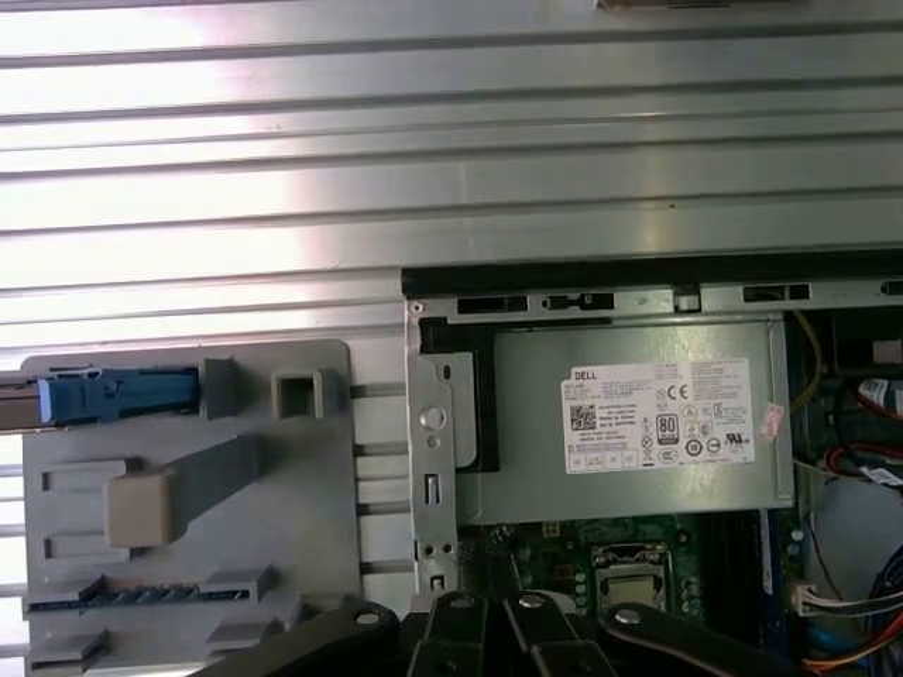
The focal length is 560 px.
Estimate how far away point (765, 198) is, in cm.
38.7
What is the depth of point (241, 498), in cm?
36.7
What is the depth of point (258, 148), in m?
0.381
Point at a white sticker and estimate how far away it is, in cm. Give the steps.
Location: (635, 416)
Endpoints: (563, 421), (751, 409)
Size in pixels = √((751 - 563)² + (421 - 409)²) = 188 px
True size ≈ 7.7 cm
Depth = focal length × true size / size in pixels = 560 × 7.7 / 188 = 22.9 cm
